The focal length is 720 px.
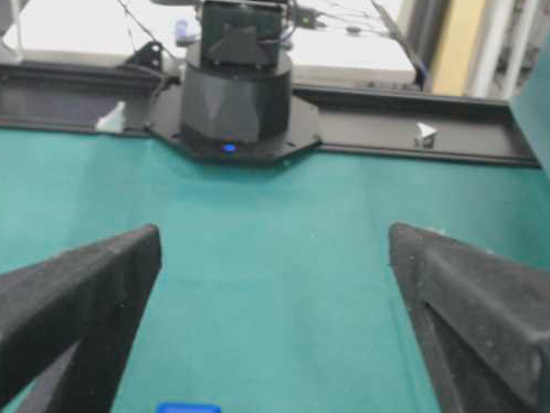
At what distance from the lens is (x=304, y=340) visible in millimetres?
555

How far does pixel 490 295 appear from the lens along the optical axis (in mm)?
103

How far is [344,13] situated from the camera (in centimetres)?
124.4

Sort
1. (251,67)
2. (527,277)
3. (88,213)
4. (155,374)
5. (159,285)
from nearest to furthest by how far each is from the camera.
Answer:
(527,277) < (155,374) < (159,285) < (88,213) < (251,67)

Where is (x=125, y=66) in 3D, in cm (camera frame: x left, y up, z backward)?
(17.9, 16.8, -86.5)

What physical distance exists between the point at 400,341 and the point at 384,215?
0.573ft

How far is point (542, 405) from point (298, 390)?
1.445 ft

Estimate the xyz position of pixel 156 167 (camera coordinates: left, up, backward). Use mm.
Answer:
(121, 40, -732)

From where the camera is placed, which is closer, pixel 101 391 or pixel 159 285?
pixel 101 391

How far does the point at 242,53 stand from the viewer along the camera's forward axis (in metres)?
0.746

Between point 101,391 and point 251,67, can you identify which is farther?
point 251,67

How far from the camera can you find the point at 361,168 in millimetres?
780

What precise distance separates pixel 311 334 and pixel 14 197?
300 mm

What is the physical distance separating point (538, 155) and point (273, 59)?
330 mm

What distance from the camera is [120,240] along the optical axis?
0.451 ft

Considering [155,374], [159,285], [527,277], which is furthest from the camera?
[159,285]

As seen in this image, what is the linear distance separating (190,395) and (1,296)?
0.407 metres

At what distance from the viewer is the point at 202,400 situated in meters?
0.491

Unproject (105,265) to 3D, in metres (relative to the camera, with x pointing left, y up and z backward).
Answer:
(0.029, -0.010, -0.122)

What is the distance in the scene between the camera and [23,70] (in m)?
0.850

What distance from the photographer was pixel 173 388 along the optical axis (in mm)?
495

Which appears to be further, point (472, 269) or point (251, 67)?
point (251, 67)

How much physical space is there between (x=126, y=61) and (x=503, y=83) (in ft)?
4.595
